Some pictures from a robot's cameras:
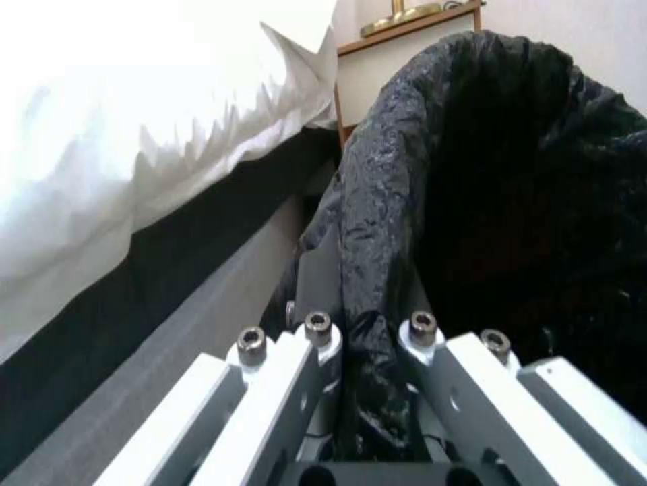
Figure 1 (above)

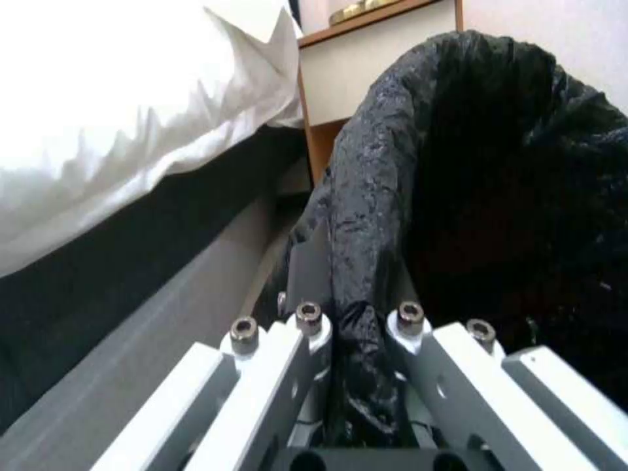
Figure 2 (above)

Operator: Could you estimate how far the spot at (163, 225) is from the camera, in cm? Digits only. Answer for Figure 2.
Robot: 49.3
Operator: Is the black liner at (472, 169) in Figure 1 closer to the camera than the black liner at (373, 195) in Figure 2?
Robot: No.
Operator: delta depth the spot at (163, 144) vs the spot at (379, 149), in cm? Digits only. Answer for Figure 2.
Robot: 32.2
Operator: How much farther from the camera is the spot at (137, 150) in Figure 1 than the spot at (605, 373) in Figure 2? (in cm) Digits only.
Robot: 17.2
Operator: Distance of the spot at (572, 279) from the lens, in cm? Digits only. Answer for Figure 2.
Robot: 20.2
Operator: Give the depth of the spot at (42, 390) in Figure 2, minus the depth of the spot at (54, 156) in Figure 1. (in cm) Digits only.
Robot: 5.2
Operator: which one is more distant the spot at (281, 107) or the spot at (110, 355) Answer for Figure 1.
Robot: spot at (281, 107)
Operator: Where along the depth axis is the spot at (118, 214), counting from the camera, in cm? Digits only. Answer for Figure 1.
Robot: 35.4
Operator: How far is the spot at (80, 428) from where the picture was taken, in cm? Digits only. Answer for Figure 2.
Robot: 34.9
